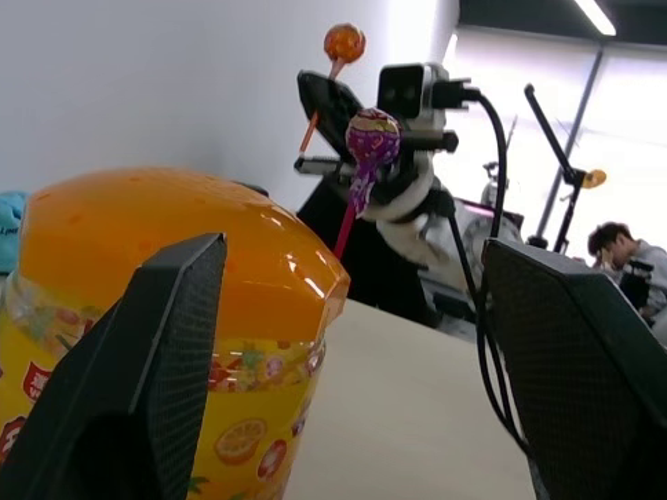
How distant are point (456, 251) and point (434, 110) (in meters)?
0.119

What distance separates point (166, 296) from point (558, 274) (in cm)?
5.4

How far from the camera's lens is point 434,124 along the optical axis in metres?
0.450

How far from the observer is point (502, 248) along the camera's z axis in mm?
100

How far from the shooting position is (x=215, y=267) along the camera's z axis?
102mm

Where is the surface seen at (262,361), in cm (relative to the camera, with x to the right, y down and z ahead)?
(-2.5, 3.8, 18.8)

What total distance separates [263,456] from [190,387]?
0.139m

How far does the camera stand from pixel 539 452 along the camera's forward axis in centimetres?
8.5

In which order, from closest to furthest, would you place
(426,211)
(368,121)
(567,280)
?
(567,280) < (368,121) < (426,211)

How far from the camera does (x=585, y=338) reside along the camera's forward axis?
7.0 cm

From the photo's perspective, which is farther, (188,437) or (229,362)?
(229,362)

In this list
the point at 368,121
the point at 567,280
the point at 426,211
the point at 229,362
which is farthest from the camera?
the point at 426,211

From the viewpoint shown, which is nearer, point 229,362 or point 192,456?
point 192,456

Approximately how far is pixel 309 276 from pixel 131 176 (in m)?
0.081

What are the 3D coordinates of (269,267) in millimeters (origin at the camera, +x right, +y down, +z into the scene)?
(-22, 6, 185)

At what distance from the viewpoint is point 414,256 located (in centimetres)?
48.4

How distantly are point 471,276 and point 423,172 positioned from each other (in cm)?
10.2

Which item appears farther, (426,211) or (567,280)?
(426,211)

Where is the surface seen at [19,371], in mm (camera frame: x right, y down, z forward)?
(-109, 42, 187)

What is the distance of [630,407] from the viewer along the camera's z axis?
63 millimetres

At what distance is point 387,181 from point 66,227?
0.909 feet

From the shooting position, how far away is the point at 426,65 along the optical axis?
44.0 cm

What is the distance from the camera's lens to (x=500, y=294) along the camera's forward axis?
103mm
